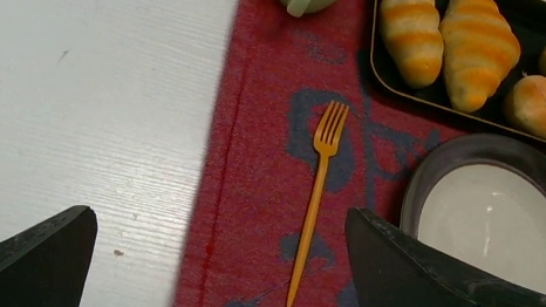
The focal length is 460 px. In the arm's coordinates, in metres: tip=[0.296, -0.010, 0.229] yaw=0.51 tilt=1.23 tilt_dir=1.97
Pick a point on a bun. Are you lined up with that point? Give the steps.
Bun: pixel (539, 108)
Spot straight below the gripper: (145, 277)
Offset right in the picture ≈ 0.356 m
Offset up in the picture ≈ 0.164 m
Picture right, in the arm's axes = (cos(yaw), sin(yaw)) = (cos(0.51), sin(0.51)) = (0.873, 0.488)
Picture up, in the arm's axes = (-sin(yaw), cos(yaw)) = (-0.488, 0.873)
Move = offset right · picture right + offset up · picture up = 0.356 · (0.873, 0.488) + 0.164 · (-0.488, 0.873) = (0.231, 0.317) m
Target = tip + move = (0.296, -0.010) + (0.231, 0.317) = (0.527, 0.307) m
Length of the move = √(0.231² + 0.317²) = 0.392 m
Lined up (within 0.02 m)? 0.392 ≥ 0.02, so no
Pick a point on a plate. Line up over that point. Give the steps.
Plate: pixel (486, 202)
Spot straight below the gripper: (145, 277)
Offset right in the picture ≈ 0.307 m
Offset up in the picture ≈ 0.076 m
Picture right, in the arm's axes = (cos(yaw), sin(yaw)) = (cos(0.51), sin(0.51)) = (0.873, 0.488)
Picture up, in the arm's axes = (-sin(yaw), cos(yaw)) = (-0.488, 0.873)
Move = offset right · picture right + offset up · picture up = 0.307 · (0.873, 0.488) + 0.076 · (-0.488, 0.873) = (0.231, 0.216) m
Target = tip + move = (0.296, -0.010) + (0.231, 0.216) = (0.527, 0.206) m
Length of the move = √(0.231² + 0.216²) = 0.316 m
Lined up to begin with (within 0.02 m)? 0.316 ≥ 0.02, so no
